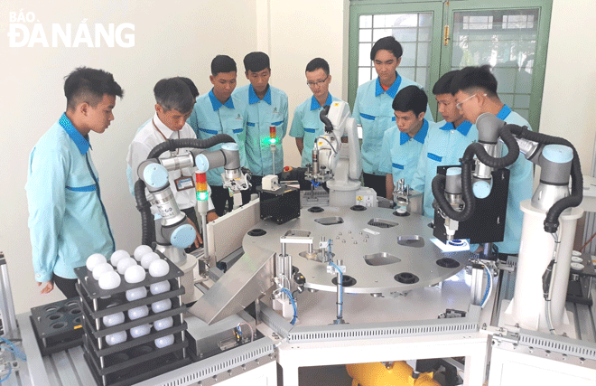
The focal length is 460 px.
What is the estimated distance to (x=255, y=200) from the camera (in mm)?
2338

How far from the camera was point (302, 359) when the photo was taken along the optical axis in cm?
150

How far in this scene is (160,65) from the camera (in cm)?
356

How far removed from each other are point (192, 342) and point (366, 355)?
0.56 m

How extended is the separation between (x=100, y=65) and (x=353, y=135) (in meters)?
1.82

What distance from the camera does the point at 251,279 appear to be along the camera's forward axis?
5.12ft

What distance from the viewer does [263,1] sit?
472cm

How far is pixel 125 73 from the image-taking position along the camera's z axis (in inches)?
129

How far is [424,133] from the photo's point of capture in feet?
9.41

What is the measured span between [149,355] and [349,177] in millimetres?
1562

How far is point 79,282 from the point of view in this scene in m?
1.38

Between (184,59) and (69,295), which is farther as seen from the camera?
(184,59)

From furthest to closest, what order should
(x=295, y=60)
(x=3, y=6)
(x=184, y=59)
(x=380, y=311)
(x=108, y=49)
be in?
(x=295, y=60)
(x=184, y=59)
(x=108, y=49)
(x=3, y=6)
(x=380, y=311)

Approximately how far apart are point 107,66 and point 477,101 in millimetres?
2406

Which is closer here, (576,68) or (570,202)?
(570,202)

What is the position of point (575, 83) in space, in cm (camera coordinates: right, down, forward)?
(234, -92, 392)

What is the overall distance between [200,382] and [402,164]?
6.44 feet

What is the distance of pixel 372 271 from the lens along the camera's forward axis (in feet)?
5.79

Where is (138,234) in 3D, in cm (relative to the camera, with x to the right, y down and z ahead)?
(-124, 32, 361)

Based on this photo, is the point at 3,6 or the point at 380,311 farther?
the point at 3,6

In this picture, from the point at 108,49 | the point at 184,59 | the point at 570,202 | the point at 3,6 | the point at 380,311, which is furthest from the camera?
the point at 184,59

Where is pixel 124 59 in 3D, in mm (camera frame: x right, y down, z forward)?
(-1222, -940, 3264)

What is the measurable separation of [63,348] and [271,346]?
67 centimetres
